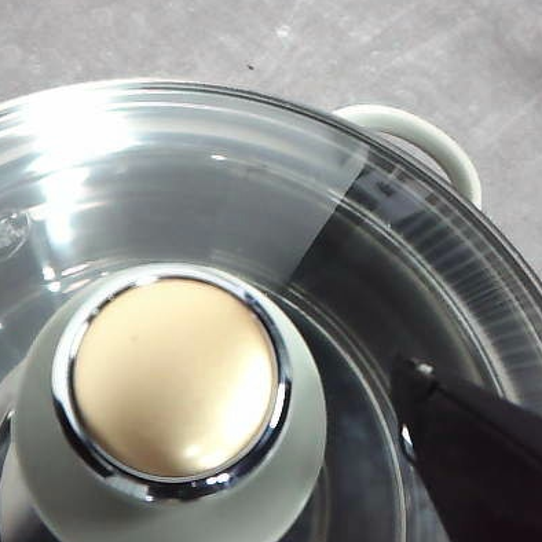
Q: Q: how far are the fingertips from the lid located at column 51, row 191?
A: Around 0.109 meters
